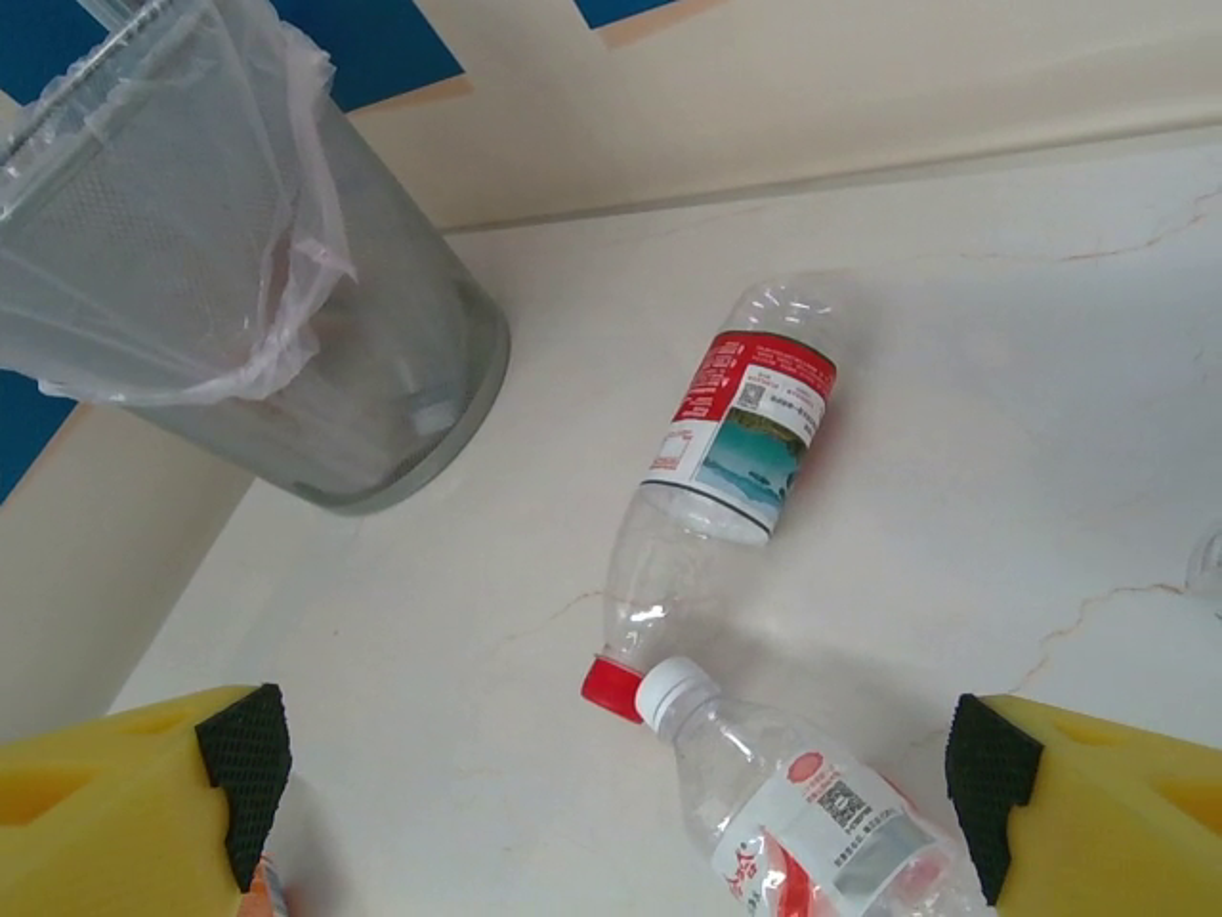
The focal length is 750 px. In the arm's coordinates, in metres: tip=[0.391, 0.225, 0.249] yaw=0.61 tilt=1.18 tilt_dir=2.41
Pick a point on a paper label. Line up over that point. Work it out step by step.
Paper label: at (739, 434)
Going straight down, the gripper lands at: (915, 896)
Offset right in the image ≈ -0.036 m
Offset up in the image ≈ 0.190 m
Image right, in the arm's axes = (cos(yaw), sin(yaw)) = (cos(0.61), sin(0.61)) = (0.820, 0.573)
Image up, in the arm's axes = (-sin(yaw), cos(yaw)) = (-0.573, 0.820)
Move = offset right × image right + offset up × image up = -0.036 × (0.820, 0.573) + 0.190 × (-0.573, 0.820) = (-0.138, 0.135) m
Target = tip + move = (0.391, 0.225) + (-0.138, 0.135) = (0.253, 0.360) m
Length of the move = √((-0.138)² + 0.135²) = 0.193 m
Lined up already (within 0.02 m)? 0.193 ≥ 0.02, so no
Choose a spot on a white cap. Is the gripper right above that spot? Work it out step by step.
White cap: at (676, 677)
Going straight down, the gripper lands at: (915, 896)
Offset right in the image ≈ -0.079 m
Offset up in the image ≈ 0.087 m
Image right, in the arm's axes = (cos(yaw), sin(yaw)) = (cos(0.61), sin(0.61)) = (0.820, 0.573)
Image up, in the arm's axes = (-sin(yaw), cos(yaw)) = (-0.573, 0.820)
Move = offset right × image right + offset up × image up = -0.079 × (0.820, 0.573) + 0.087 × (-0.573, 0.820) = (-0.115, 0.026) m
Target = tip + move = (0.391, 0.225) + (-0.115, 0.026) = (0.276, 0.251) m
Length of the move = √((-0.115)² + 0.026²) = 0.118 m
Lined up (within 0.02 m)? 0.118 ≥ 0.02, so no
